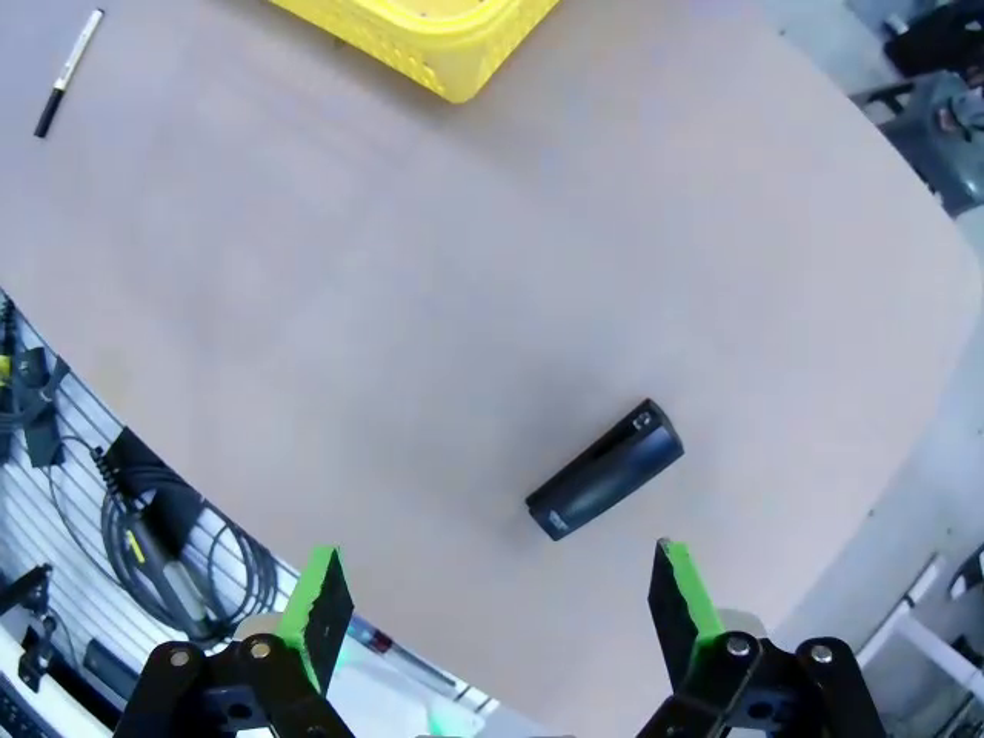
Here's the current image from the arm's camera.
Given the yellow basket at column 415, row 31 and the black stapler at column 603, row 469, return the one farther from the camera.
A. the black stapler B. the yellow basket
A
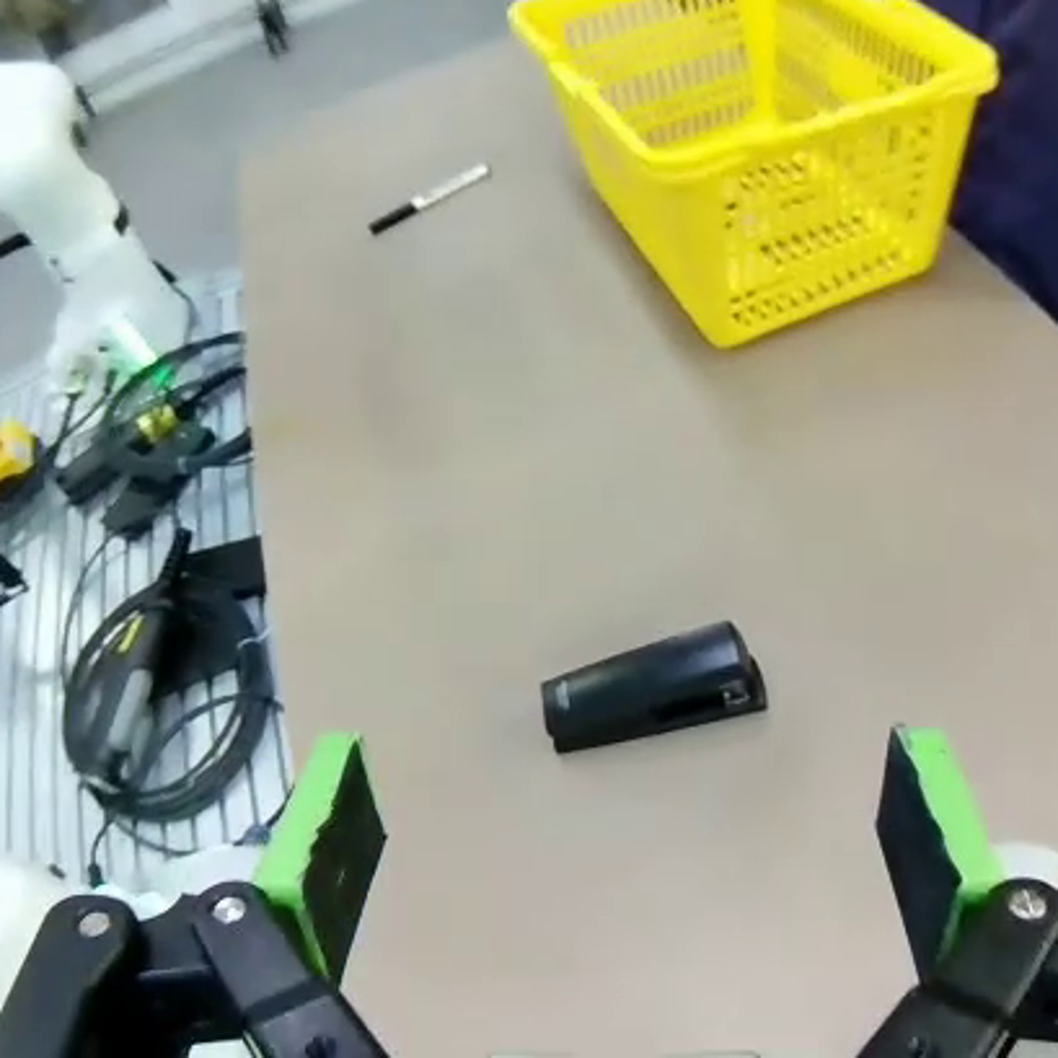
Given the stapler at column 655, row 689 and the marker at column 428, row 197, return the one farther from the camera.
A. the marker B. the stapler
A
